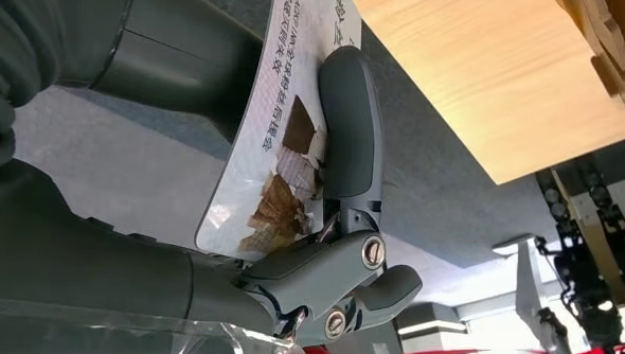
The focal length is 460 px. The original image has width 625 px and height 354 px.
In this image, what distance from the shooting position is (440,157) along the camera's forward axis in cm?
208.5

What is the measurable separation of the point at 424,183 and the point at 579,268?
0.81 m

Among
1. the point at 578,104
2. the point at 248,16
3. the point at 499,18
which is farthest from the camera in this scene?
the point at 248,16

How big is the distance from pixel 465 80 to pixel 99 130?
152.4cm

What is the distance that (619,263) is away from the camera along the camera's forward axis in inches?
65.31

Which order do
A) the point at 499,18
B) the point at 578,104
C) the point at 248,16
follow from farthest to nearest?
the point at 248,16 → the point at 578,104 → the point at 499,18

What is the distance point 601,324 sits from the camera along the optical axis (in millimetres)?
1592

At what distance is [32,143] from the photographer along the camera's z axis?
1.64 meters

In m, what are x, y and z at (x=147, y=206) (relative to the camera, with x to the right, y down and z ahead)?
(-0.778, 0.137, 2.194)

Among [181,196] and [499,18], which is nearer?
[499,18]

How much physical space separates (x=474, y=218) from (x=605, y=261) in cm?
114.5

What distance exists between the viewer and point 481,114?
0.41 meters

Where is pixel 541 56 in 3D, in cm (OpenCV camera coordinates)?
(18.1, -9.5, 34.9)

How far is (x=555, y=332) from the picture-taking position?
1.72 metres

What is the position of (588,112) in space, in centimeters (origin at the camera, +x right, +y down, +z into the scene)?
(27.0, -6.3, 43.4)

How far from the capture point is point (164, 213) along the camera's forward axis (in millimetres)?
2280

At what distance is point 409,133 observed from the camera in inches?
73.27

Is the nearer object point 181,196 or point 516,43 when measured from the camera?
point 516,43

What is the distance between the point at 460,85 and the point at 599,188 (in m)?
1.79

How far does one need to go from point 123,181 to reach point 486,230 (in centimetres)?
237.1

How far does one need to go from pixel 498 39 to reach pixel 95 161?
175.4 centimetres

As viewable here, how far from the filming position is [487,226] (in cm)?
306.3

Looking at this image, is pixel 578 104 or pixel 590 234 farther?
pixel 590 234
